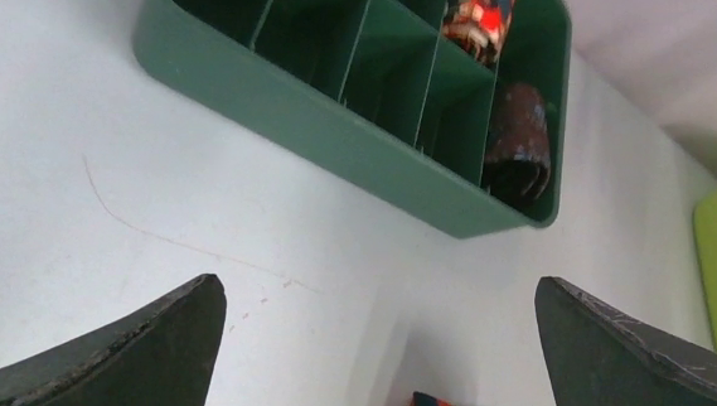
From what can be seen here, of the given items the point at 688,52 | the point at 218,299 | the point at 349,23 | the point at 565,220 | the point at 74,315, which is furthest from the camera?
the point at 688,52

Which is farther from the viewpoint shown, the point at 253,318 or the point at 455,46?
the point at 455,46

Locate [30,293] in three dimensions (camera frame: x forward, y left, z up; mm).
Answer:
(275, 163, -45)

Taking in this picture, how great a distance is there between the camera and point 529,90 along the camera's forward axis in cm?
40.7

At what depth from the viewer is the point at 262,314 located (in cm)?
33.8

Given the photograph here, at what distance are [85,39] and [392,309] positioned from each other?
0.261 metres

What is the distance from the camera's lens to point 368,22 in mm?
389

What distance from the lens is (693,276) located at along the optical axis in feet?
2.131

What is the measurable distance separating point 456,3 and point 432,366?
0.884 ft

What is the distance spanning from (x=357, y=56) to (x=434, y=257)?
0.167 m

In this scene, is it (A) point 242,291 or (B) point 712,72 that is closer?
(A) point 242,291

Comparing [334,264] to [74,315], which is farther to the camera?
[334,264]

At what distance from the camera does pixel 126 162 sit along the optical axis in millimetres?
320

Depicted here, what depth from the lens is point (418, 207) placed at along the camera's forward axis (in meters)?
0.401

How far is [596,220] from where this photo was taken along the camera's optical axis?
564 mm

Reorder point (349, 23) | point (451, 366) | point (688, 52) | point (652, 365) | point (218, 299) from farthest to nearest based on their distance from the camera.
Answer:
1. point (688, 52)
2. point (451, 366)
3. point (349, 23)
4. point (218, 299)
5. point (652, 365)

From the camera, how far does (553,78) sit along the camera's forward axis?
44.8 centimetres

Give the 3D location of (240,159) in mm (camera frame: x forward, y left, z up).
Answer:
(359, 77, 28)

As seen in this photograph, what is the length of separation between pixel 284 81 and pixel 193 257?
117 millimetres

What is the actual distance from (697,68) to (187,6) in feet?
1.847

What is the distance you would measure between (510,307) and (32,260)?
353 millimetres

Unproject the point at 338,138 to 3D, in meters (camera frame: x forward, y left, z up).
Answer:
(0.337, 0.012, 0.040)

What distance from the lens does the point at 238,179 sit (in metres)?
0.354
